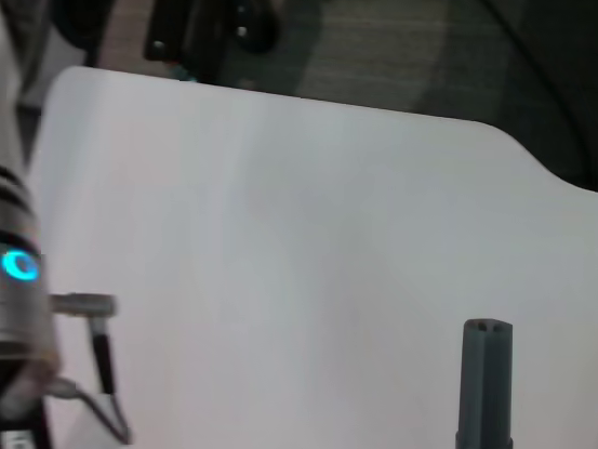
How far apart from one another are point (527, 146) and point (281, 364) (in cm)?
99.1

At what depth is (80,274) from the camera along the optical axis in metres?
0.520

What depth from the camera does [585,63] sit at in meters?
1.219

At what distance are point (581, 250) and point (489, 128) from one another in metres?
0.082

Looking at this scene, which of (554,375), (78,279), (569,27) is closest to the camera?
(554,375)

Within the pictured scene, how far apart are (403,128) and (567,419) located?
175 millimetres

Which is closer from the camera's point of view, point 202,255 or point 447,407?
point 447,407

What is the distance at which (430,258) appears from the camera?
0.351 m

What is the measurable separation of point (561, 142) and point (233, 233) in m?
0.952

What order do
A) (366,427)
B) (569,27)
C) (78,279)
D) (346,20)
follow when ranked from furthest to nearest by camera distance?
1. (346,20)
2. (569,27)
3. (78,279)
4. (366,427)

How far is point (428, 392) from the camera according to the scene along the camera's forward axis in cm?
33.7

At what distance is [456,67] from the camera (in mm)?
1362

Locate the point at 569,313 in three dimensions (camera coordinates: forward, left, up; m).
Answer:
(0.305, -0.125, -0.041)

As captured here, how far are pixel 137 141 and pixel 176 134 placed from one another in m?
0.041

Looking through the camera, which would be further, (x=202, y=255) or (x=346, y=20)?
(x=346, y=20)

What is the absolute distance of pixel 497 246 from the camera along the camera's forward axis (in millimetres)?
331

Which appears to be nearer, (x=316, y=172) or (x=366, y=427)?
(x=366, y=427)

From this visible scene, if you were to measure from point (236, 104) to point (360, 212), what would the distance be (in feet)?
0.435

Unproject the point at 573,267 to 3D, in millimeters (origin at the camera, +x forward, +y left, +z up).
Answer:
(308, -129, -20)

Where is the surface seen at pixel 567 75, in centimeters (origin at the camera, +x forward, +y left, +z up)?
(123.3, -49.8, 27.7)

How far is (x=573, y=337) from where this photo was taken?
302 mm

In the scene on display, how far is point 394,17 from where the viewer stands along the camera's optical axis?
4.786 ft

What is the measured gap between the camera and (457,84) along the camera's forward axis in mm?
1356
